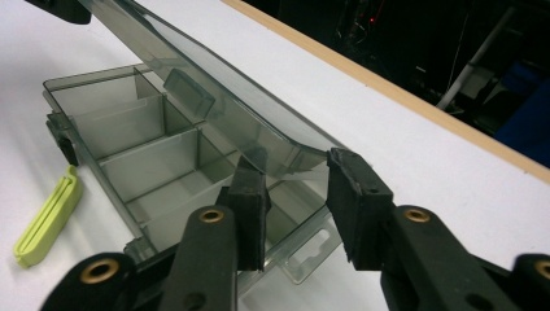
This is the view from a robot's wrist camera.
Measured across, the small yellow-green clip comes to 15 millimetres.
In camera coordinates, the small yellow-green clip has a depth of 158 millimetres.
